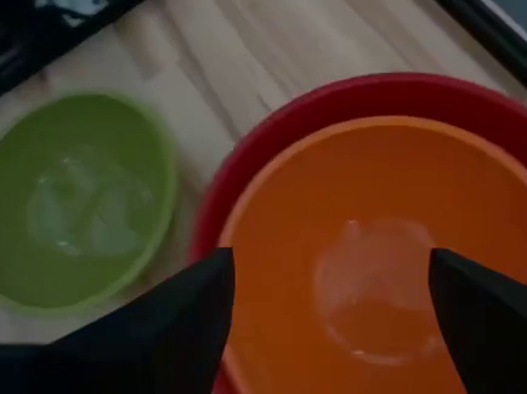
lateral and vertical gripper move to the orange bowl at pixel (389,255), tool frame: right 6.5 centimetres, down 9.7 centimetres
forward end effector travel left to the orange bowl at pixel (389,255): 17.8 centimetres
